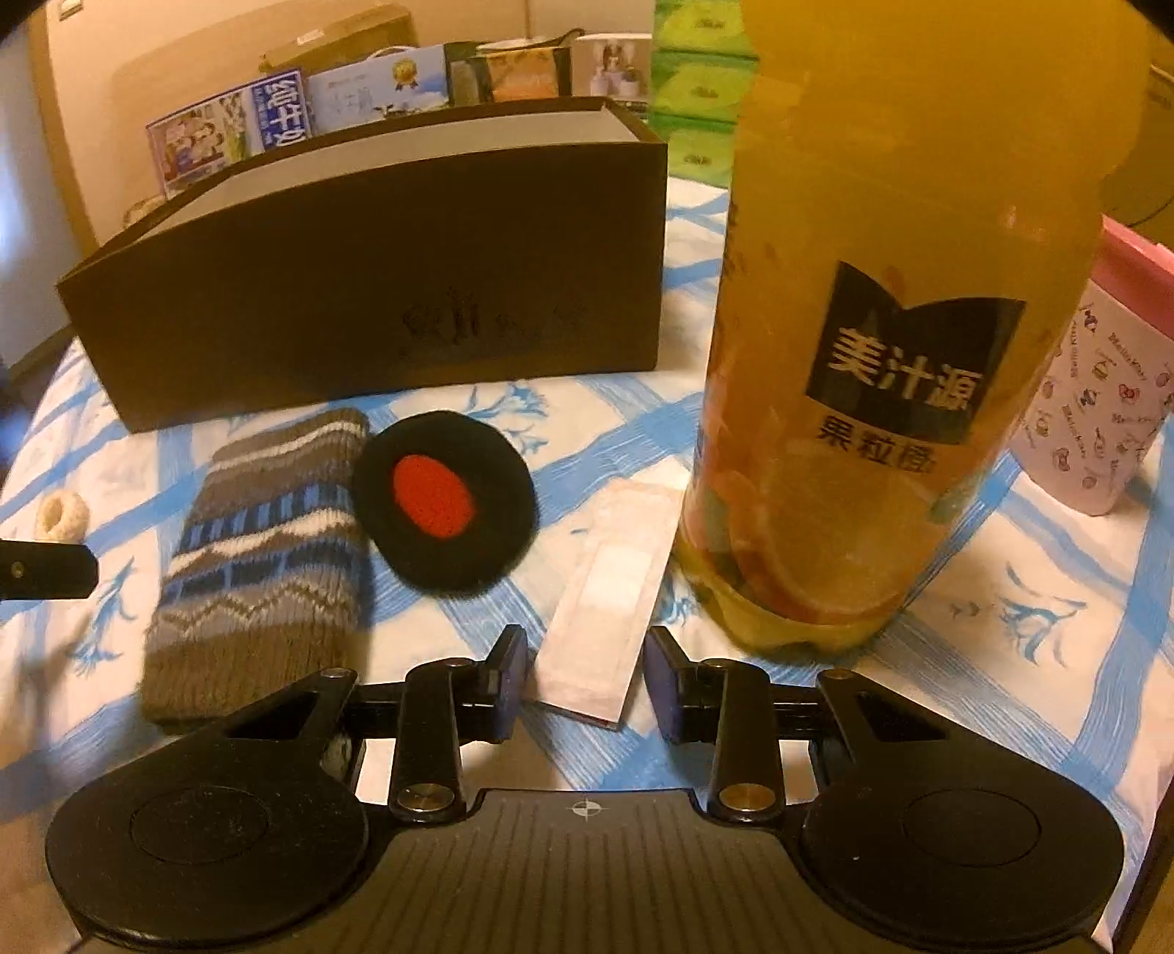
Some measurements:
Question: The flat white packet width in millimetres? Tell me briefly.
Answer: roughly 29 millimeters

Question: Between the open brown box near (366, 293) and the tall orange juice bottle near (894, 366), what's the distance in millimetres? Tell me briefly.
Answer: I'd say 221 millimeters.

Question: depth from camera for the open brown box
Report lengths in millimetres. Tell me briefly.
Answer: The camera is 224 millimeters from the open brown box.

